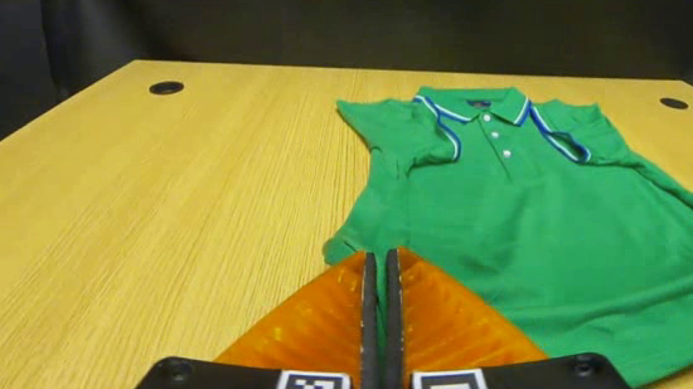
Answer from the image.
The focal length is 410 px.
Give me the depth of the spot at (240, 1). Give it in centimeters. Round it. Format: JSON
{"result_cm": 56}
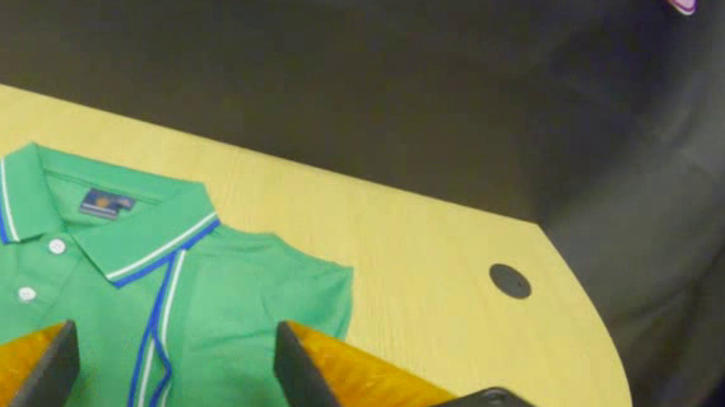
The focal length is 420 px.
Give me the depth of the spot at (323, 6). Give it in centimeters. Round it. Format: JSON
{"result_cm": 31}
